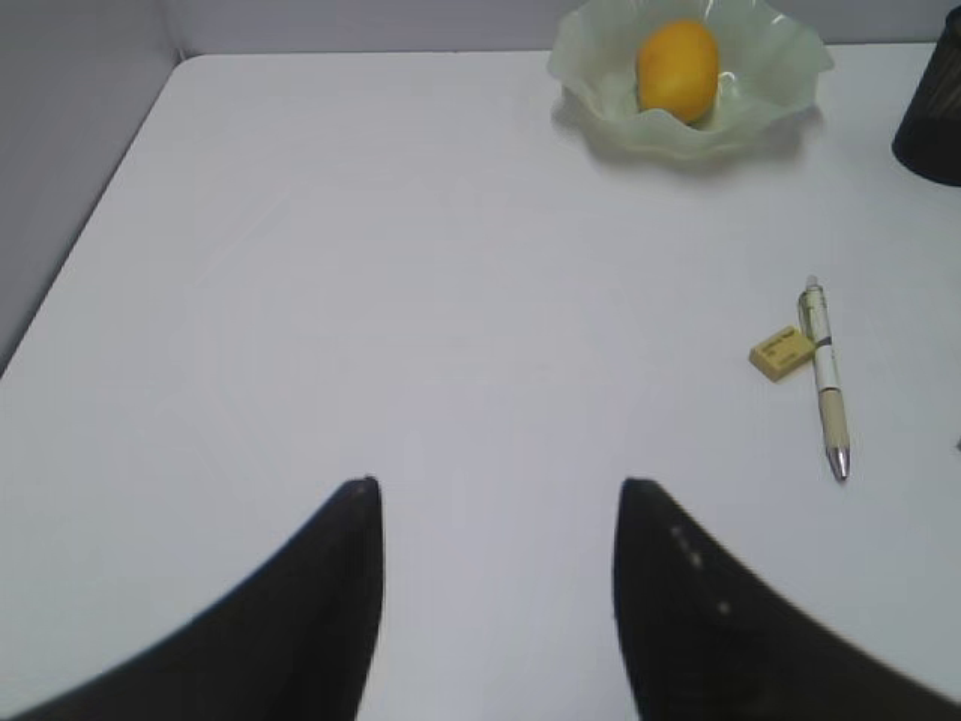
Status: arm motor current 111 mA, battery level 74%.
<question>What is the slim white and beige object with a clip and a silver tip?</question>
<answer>It is a pen.</answer>
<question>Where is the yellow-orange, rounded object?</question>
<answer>In the pale, wavy-edged bowl</answer>
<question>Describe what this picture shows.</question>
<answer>A white tabletop seen between two dark gripper fingers, with a wavy-edged bowl holding a yellow-orange fruit, a pen, a small tan block and part of a black object.</answer>
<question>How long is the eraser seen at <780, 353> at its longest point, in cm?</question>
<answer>3.4 cm</answer>
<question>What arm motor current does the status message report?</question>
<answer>111 mA</answer>
